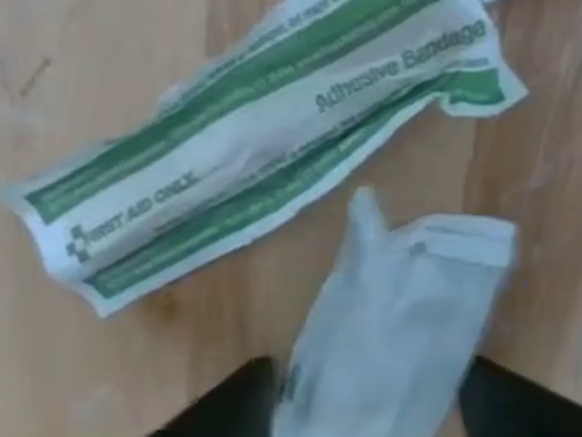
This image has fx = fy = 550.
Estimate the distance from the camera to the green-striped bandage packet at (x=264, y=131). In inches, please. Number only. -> 3.3
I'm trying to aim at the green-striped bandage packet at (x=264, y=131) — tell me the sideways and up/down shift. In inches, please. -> 0.7 left and 1.9 up
